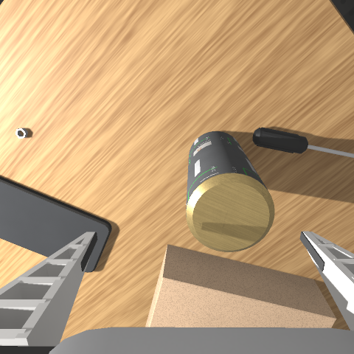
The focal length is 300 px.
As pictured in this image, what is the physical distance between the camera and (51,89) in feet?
0.942

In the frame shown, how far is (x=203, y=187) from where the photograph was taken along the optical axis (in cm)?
17.2

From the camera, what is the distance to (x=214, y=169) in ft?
0.596

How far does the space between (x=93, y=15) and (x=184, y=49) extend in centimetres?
8.7

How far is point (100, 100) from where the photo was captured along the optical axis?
28.8cm

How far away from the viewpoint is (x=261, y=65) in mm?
270

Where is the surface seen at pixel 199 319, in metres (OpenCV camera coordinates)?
(0.023, 0.144, 0.299)

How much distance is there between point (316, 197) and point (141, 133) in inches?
7.64

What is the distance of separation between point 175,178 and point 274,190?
0.103m

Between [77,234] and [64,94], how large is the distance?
152mm

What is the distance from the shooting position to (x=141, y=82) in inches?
11.04

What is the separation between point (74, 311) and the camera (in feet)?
1.251

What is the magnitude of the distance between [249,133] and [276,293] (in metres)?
0.165

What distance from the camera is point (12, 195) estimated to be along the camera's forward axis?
32.0 centimetres

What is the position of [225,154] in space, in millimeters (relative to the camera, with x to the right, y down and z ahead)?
(34, -16, 208)

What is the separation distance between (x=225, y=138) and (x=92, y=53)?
5.77 inches

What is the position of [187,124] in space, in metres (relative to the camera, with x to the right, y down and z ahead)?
(0.011, -0.052, 0.292)

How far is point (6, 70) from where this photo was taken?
0.283 metres
